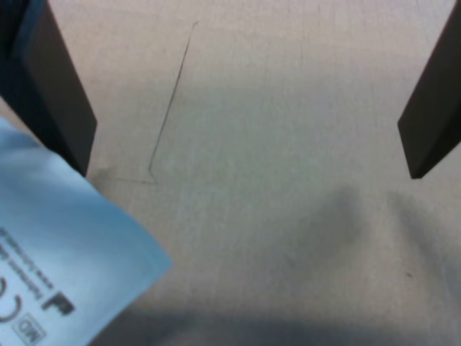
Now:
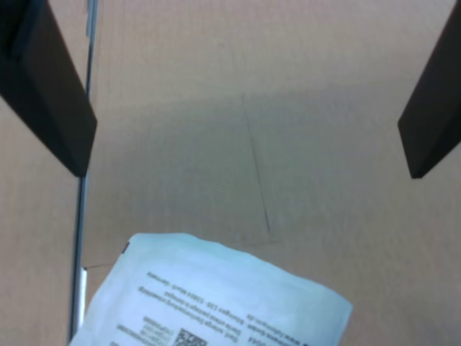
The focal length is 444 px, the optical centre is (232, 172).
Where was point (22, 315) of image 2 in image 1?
out of view
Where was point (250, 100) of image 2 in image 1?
[201, 30]
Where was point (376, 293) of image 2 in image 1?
[251, 280]
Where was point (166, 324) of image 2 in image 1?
out of view
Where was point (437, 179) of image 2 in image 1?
[394, 168]
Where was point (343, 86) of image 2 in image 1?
[320, 43]
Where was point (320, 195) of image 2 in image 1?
[235, 148]
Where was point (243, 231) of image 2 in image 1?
[116, 161]
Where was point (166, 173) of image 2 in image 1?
hidden
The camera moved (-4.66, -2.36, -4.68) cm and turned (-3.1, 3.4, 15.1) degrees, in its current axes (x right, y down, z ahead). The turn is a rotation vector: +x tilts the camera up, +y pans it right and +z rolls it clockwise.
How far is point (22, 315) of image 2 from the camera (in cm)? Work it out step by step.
In image 1: out of view, so can't triangulate
Depth ≈ 15.8 cm
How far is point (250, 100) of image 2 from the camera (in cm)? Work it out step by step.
In image 1: (201, 30)
Lens distortion: small
Corrected for the turn = (201, 30) rotated by (3.1, -3.4, -15.1) degrees = (134, 19)
Disparity in x = 134 - 250 = -116 px
Pixels from centre = 134 - 232 = -98 px
Depth = (focal length × move right - pixels from centre × move ahead) / disparity = (444 × (-4.66) - (-98) × (-4.68)) / (-116) = (-2069.04 - 458.64) / (-116) = -2527.68 / (-116) = 21.8 cm
